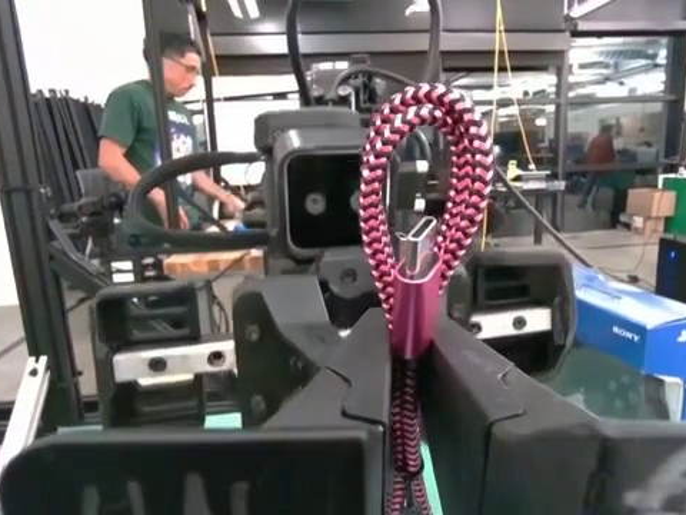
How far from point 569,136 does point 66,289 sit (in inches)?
197.53

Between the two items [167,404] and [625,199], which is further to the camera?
[625,199]

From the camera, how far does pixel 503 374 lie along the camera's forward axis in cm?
7.3

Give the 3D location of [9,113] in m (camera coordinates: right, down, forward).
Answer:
(-0.349, -0.151, 0.501)

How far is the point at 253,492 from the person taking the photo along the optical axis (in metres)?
0.036

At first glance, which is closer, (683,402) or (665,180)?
(683,402)

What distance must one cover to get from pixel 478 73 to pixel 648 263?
2.348 meters

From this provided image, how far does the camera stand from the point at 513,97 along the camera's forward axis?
4513 mm

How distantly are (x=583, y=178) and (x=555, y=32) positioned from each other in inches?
58.13

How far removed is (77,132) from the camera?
10.801ft

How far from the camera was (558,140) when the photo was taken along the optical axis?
4.571 meters

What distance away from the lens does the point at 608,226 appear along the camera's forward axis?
15.787ft

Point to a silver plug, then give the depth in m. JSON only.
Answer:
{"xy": [416, 245], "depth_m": 0.089}

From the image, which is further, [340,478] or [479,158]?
[479,158]

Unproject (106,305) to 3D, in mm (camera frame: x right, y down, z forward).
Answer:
(-85, 17, 171)

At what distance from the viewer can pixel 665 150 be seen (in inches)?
183.27

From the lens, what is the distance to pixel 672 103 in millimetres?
4544

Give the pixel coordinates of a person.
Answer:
[136, 126]

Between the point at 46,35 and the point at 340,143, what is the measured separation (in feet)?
13.302
